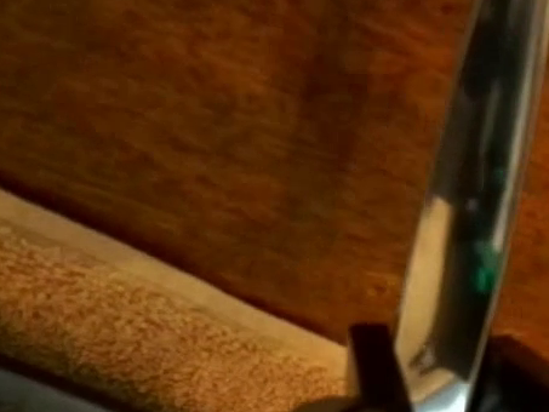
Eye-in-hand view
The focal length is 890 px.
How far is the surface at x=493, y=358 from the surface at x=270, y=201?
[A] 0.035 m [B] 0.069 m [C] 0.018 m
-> B
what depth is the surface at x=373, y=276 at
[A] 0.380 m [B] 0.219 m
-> B
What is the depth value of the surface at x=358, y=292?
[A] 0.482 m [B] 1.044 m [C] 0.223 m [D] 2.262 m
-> C
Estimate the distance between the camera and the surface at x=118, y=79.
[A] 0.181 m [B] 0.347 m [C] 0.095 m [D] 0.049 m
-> A
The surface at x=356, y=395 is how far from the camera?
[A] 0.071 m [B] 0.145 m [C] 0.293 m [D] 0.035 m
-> B
